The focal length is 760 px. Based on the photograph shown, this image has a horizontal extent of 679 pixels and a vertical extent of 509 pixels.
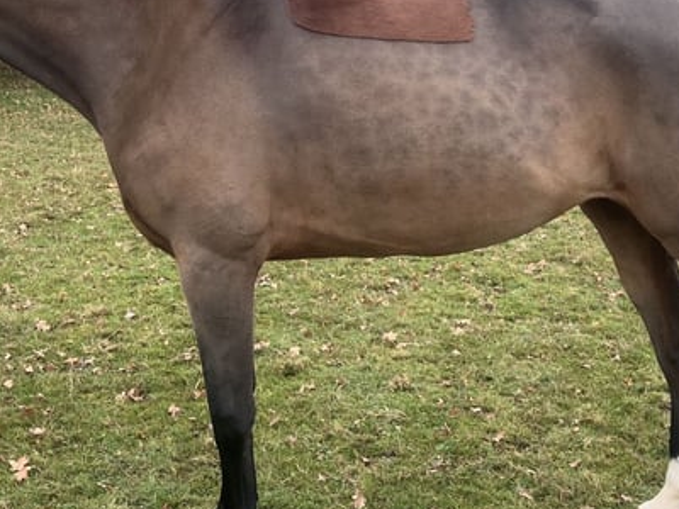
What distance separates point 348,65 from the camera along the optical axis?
2613 mm

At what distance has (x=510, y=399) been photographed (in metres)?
4.40

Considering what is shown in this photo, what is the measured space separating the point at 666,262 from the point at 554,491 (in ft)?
3.78

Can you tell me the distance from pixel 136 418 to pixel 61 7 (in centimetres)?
228

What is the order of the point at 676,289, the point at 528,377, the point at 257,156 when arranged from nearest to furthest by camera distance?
the point at 257,156 < the point at 676,289 < the point at 528,377

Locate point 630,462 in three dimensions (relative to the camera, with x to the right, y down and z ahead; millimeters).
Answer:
(1408, 1007, 3827)

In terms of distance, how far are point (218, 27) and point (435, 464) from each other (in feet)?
7.52

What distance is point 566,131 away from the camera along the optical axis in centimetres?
271

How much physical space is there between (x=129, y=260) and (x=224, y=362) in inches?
162

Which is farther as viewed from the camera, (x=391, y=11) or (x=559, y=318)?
(x=559, y=318)

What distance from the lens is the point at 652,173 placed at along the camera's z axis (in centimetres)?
278

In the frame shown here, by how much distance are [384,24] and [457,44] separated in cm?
27

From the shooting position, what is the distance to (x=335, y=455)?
3786 mm

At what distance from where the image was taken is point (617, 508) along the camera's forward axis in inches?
137

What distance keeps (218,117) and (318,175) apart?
396 millimetres

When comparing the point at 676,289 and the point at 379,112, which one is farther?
the point at 676,289

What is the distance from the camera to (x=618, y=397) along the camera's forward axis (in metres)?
4.46

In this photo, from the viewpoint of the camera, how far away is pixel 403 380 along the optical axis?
456cm

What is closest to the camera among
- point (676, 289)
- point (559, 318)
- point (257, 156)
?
point (257, 156)

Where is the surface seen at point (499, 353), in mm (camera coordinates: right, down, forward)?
(1026, 636, 5005)

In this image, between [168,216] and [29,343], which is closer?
[168,216]

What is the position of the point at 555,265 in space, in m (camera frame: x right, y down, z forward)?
(1.88, 0.09, 6.79)

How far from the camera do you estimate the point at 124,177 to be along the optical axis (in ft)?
8.65
